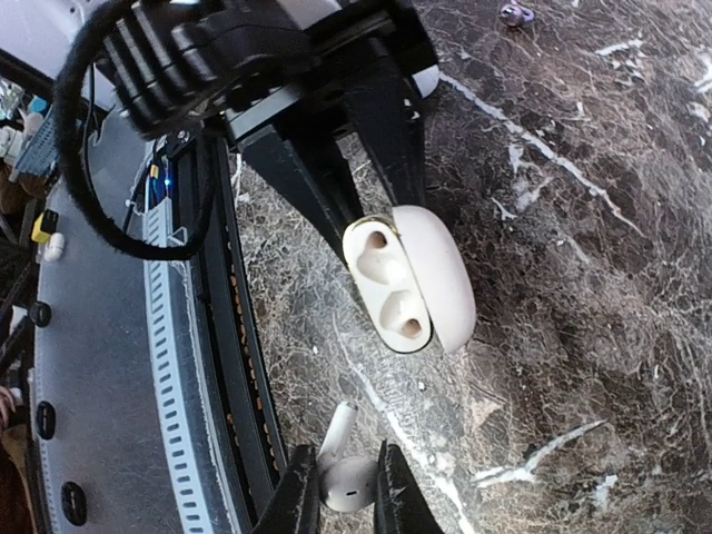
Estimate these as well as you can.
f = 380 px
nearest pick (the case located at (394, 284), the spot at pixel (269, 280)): the case located at (394, 284)
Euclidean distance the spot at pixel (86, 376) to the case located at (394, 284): 41 cm
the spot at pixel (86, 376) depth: 36 cm
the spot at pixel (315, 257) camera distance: 25 cm
